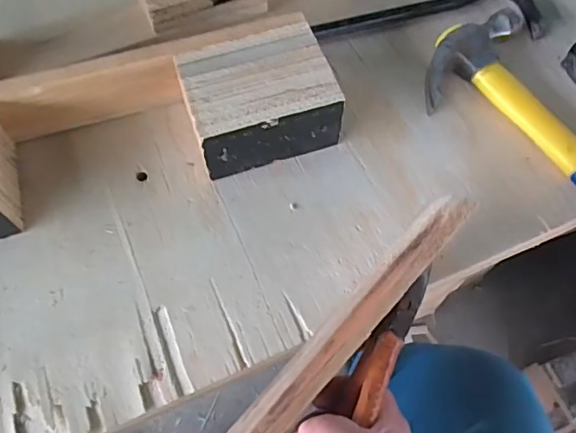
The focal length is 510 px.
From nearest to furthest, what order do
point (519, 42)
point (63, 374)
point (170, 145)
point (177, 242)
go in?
point (63, 374)
point (177, 242)
point (170, 145)
point (519, 42)

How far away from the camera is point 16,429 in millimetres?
355

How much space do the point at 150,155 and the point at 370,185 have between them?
198 mm

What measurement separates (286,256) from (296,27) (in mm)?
199

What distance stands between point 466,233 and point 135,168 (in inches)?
11.40

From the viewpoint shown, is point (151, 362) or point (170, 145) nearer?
point (151, 362)

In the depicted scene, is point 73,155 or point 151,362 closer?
point 151,362

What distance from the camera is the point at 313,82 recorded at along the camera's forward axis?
1.359ft

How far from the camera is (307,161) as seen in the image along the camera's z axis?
452 mm

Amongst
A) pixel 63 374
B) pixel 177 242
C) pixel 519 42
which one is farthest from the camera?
pixel 519 42

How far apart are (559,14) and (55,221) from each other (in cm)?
53.5

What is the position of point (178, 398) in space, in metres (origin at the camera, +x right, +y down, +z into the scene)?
(-0.078, 0.129, 0.364)

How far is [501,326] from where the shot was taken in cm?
105.1

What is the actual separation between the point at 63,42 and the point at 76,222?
21.9 cm

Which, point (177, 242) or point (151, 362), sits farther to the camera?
point (177, 242)

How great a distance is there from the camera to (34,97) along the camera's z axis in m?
0.43

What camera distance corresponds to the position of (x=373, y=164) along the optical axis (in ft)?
1.48

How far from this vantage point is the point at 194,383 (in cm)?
36.7

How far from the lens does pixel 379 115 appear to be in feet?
1.56

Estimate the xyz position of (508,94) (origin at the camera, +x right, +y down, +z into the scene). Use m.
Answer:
(0.197, -0.108, 0.456)

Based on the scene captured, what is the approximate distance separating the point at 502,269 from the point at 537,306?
9.8cm

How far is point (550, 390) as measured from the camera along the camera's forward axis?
0.88 m

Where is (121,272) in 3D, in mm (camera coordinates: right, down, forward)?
(-133, 44, 408)
